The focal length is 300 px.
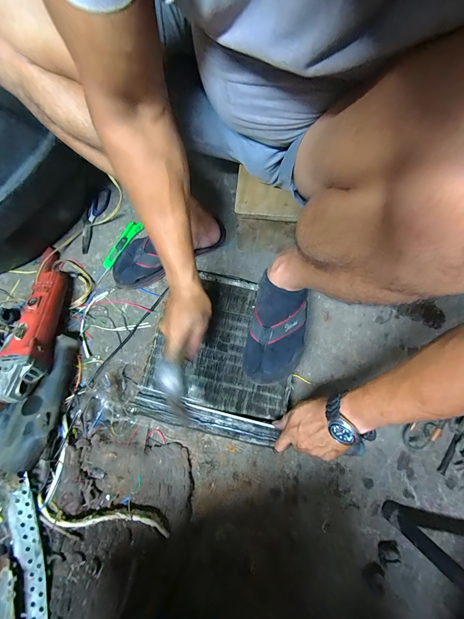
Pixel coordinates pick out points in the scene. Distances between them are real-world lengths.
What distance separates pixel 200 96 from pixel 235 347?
0.417 meters

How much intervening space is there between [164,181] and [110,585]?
633 millimetres

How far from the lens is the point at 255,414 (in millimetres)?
547

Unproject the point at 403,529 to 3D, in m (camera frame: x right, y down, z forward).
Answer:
(0.282, 0.362, 0.493)

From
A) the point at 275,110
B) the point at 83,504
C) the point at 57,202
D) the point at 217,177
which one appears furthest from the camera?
the point at 217,177

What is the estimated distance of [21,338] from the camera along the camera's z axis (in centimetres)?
53.6

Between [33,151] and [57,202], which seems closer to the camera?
[33,151]

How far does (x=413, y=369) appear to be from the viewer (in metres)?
0.342

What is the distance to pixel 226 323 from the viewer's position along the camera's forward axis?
1.979ft

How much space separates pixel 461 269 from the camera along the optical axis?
167 millimetres

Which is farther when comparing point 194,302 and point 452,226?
point 194,302

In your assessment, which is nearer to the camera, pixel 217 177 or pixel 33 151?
pixel 33 151

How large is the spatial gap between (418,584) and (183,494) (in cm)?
40.9

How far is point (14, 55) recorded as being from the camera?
1.272ft

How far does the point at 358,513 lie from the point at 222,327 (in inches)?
16.07

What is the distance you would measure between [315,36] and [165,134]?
9.27 inches

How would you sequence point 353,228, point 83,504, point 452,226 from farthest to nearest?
point 83,504 > point 353,228 > point 452,226

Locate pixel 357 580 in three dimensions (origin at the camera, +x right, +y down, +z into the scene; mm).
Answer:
(205, 445, 492)

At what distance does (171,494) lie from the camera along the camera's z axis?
0.530 metres

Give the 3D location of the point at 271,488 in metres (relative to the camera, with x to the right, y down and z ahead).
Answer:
(0.071, 0.323, 0.539)

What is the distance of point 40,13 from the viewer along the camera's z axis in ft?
1.172

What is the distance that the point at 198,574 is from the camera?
0.483 meters

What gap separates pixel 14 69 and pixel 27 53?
0.113ft
